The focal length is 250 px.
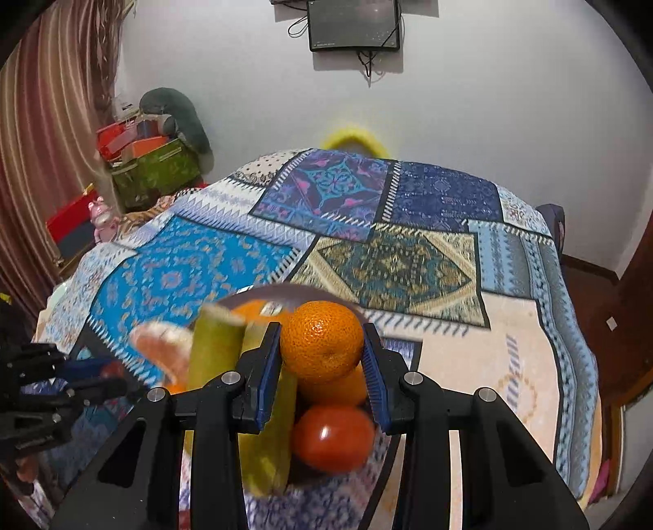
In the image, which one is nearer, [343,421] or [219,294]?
[343,421]

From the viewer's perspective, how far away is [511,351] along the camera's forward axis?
189mm

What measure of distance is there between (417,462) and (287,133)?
139.7cm

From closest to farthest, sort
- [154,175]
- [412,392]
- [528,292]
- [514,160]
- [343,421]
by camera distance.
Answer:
[412,392]
[343,421]
[528,292]
[514,160]
[154,175]

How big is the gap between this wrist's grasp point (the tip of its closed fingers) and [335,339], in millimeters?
31

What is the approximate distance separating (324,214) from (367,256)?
0.12 m

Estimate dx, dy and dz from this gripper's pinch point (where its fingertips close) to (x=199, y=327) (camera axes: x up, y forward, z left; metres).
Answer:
(0.000, 0.014, 0.076)

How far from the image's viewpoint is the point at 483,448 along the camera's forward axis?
1.75 inches

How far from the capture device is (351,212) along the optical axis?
413mm

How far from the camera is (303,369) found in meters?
0.10

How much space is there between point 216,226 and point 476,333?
0.40m

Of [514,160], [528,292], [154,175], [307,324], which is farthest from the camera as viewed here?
[154,175]

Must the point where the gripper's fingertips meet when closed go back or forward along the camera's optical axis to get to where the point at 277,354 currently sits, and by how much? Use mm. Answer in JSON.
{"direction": "back", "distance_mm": 30}

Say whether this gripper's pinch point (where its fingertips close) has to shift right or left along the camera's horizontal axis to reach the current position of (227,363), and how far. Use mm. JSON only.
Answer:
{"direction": "left", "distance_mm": 56}

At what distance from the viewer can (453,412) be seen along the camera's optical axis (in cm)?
6.3

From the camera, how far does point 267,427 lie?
120 millimetres

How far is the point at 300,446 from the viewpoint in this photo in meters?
0.12

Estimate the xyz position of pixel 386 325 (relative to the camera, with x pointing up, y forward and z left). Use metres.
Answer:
(-0.055, 0.242, -0.068)

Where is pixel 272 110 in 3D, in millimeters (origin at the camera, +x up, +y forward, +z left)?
(840, 1119, 241)

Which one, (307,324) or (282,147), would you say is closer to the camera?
(307,324)

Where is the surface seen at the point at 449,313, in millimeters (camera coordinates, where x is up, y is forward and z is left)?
(-47, 242, -140)

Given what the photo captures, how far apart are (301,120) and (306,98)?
126 mm

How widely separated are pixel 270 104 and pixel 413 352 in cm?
134.0

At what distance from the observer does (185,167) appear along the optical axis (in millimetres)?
1326

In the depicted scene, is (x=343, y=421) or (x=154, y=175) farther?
(x=154, y=175)

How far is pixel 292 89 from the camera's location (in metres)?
1.02

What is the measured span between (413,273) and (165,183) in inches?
56.98
